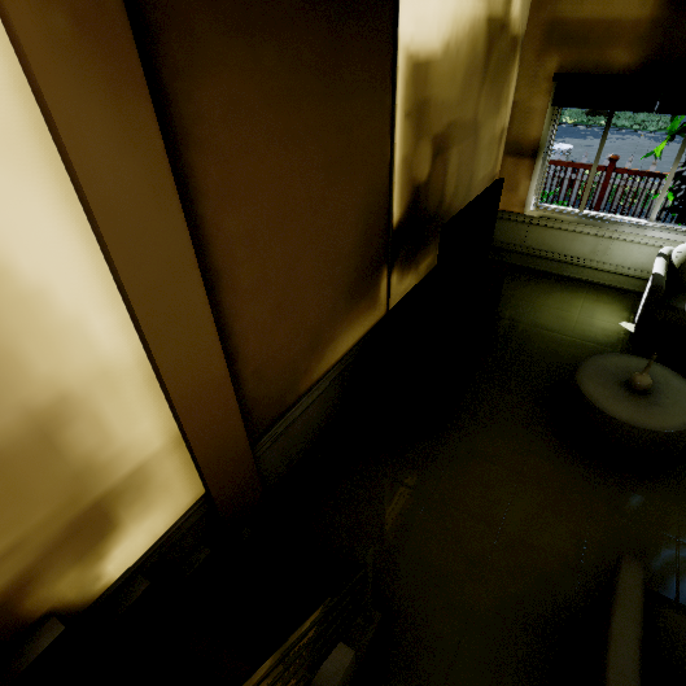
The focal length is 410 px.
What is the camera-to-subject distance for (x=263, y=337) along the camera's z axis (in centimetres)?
221

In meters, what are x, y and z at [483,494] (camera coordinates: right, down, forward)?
(1.00, 1.08, 2.83)

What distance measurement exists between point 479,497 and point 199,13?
2.93m

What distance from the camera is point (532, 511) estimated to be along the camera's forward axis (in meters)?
2.71

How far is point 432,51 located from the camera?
2.83m

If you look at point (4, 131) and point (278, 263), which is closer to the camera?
point (4, 131)

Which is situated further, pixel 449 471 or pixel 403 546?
pixel 449 471

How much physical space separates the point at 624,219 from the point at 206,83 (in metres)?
4.90

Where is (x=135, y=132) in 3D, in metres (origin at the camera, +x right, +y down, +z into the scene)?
(-0.62, -0.63, 1.33)

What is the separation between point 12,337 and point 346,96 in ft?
6.08

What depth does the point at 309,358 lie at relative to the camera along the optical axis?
105 inches

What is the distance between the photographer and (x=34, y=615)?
155cm

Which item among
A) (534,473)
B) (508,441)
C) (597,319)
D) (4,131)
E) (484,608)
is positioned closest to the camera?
(4,131)

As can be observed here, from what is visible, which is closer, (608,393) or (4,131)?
(4,131)

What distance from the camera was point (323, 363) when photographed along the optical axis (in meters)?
2.83

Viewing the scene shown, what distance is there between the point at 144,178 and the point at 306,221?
0.95 meters

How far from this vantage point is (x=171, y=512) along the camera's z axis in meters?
2.01

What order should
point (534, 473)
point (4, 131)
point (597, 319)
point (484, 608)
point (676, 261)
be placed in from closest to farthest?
1. point (4, 131)
2. point (484, 608)
3. point (534, 473)
4. point (676, 261)
5. point (597, 319)

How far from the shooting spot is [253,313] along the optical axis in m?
2.09

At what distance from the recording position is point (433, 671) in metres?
2.03

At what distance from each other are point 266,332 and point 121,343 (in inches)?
31.0

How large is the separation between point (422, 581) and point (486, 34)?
4.21 m

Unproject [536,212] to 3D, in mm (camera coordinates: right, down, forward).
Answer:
(2419, -1621, 5131)
